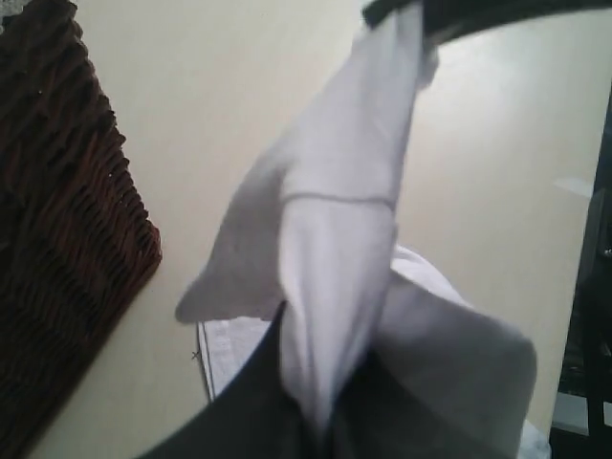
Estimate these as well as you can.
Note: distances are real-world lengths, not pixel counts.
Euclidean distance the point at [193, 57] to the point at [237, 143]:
15 cm
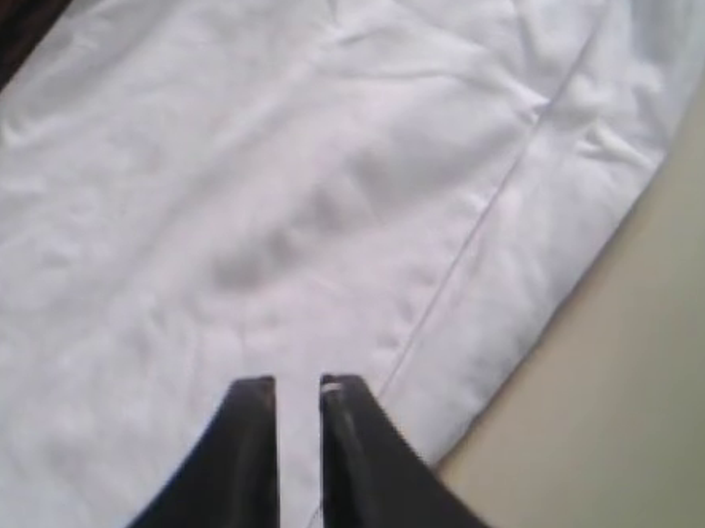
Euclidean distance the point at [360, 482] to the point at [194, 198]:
23 cm
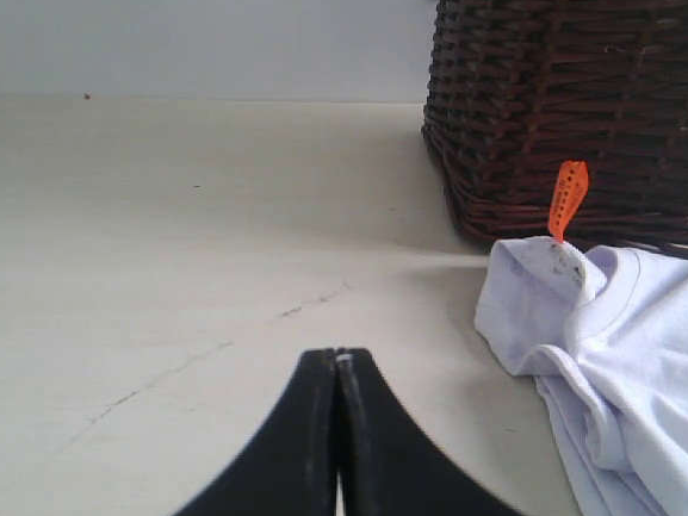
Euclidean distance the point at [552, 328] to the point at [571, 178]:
10 cm
